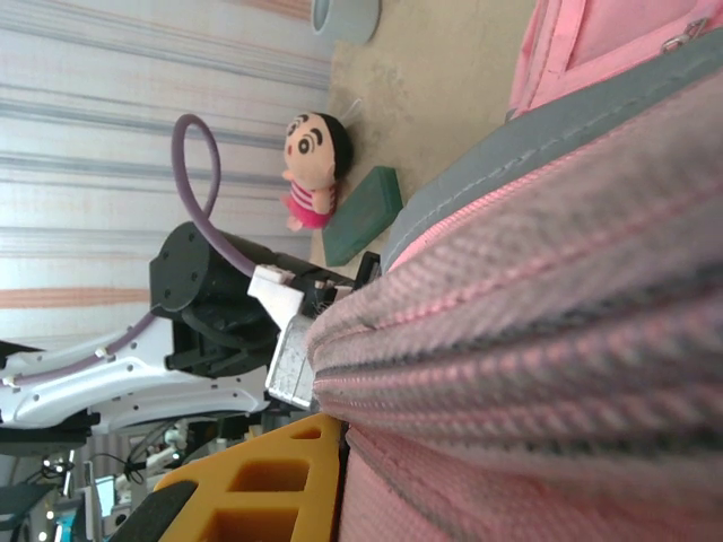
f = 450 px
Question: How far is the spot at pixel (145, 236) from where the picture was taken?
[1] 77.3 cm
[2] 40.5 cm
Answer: 1

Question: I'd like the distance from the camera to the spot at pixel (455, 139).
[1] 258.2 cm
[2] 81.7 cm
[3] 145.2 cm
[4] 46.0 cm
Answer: 4

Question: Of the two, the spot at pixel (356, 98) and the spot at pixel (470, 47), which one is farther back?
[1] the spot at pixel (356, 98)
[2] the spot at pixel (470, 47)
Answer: 1

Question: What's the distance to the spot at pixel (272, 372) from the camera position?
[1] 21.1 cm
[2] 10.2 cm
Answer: 1

